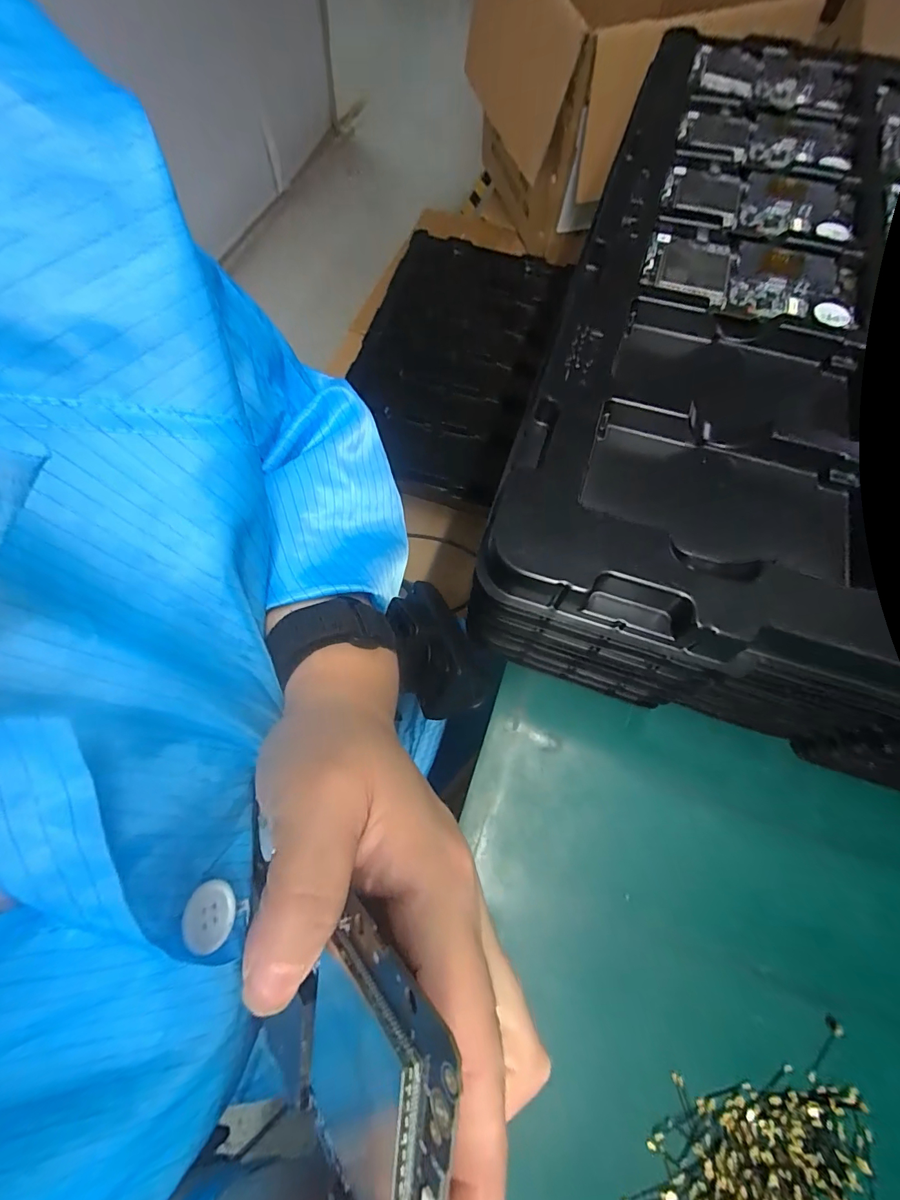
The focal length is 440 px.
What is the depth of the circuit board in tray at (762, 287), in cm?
27.5
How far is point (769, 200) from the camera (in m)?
0.30
